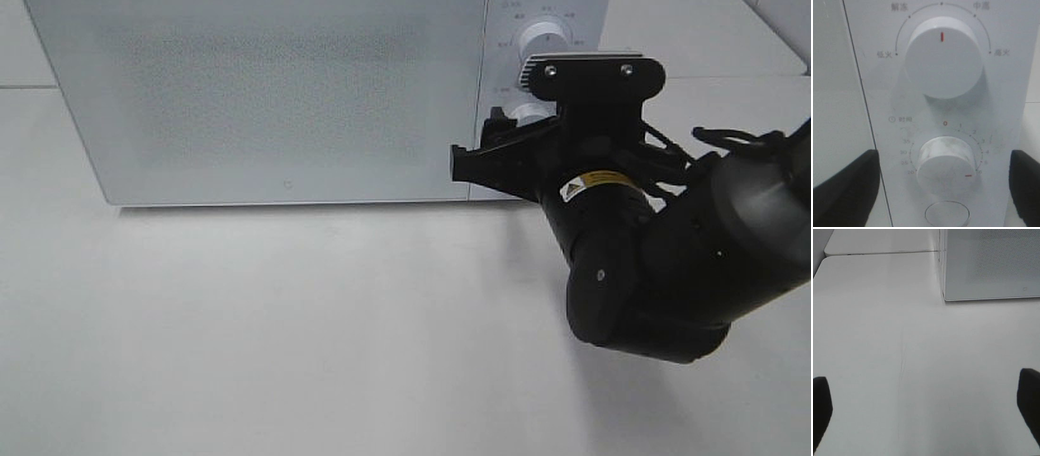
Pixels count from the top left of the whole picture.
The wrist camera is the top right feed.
The approach-axis offset between the TCP and the round button at (x=947, y=214) is 0.052 meters.
In the wrist camera view, aligning the jaws with the round button at (x=947, y=214) takes a move of 0.002 meters to the right and 0.086 meters down.
